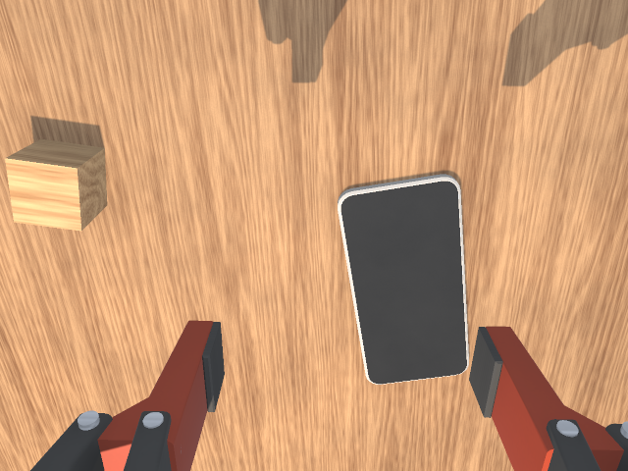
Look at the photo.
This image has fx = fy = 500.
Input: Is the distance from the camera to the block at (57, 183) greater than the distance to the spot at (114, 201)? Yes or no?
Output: No.
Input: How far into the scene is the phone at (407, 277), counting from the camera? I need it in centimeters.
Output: About 33 cm.
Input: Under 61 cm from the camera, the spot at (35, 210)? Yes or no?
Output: Yes.
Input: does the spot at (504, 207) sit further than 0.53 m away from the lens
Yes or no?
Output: No.
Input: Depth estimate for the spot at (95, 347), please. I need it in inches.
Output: About 15 in.
